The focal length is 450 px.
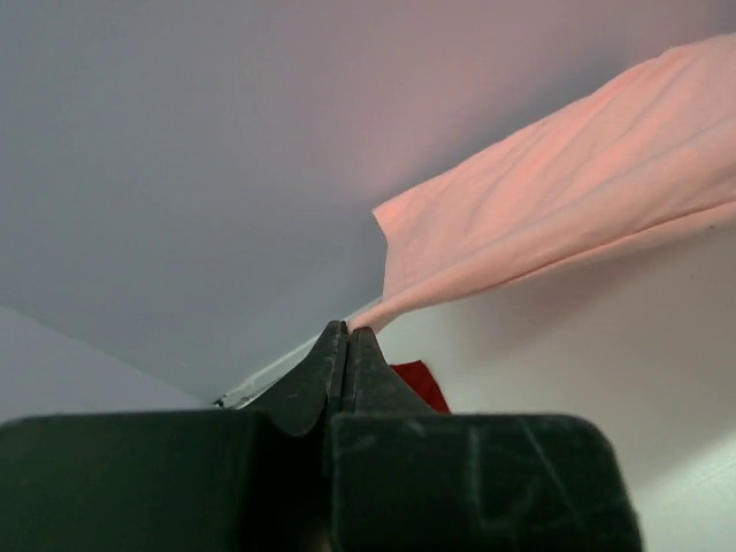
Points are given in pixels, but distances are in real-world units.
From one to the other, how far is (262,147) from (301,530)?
1.475 ft

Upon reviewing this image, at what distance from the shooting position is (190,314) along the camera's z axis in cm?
58.0

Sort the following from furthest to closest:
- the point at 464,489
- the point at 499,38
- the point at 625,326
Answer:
the point at 625,326 → the point at 499,38 → the point at 464,489

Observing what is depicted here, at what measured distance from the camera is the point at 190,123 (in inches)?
16.50

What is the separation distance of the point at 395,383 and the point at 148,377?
62.1cm

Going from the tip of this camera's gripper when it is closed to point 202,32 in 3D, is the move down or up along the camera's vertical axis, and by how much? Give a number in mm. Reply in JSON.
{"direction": "up", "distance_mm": 226}

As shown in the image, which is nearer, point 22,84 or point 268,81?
point 22,84

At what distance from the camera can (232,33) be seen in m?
0.383

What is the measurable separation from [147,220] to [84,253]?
0.244 ft

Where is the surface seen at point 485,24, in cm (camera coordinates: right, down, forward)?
(12.1, -27.2, 47.0)

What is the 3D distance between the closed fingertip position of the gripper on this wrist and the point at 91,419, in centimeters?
11.6

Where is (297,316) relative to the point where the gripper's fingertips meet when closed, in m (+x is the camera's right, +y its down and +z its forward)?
(-0.103, 0.034, 0.516)

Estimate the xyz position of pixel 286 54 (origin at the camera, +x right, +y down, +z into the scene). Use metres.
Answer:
(-0.078, -0.210, 0.412)

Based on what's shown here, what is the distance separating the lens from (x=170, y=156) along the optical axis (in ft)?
1.421

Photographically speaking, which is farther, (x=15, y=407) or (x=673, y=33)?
(x=673, y=33)

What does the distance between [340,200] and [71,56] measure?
0.959ft

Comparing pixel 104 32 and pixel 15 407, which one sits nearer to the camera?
pixel 104 32

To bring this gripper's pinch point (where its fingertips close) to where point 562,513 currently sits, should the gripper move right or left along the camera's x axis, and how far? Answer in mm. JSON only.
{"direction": "right", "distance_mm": 19}

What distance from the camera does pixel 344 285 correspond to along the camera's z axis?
0.660m

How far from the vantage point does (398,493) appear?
0.031 metres

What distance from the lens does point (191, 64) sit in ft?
1.270

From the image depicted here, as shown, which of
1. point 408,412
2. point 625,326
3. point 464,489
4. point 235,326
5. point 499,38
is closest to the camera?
point 464,489

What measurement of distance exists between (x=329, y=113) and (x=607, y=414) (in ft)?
1.473

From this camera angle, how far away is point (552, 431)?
0.033m

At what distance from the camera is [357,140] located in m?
0.503

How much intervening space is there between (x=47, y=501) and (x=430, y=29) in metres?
0.505

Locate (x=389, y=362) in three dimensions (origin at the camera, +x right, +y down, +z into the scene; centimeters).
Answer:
(2.6, 11.5, 64.4)
